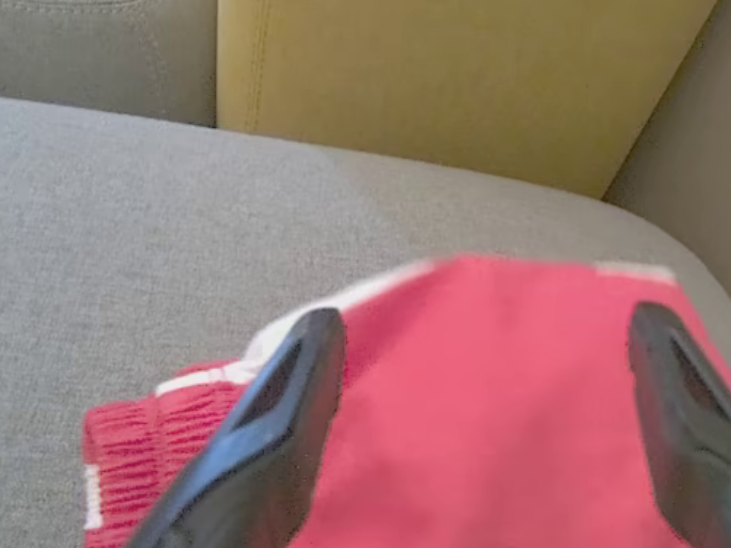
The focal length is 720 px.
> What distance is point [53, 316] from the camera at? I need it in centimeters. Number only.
26.9
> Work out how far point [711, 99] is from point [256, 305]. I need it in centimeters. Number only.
34.5
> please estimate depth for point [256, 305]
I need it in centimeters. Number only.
29.5
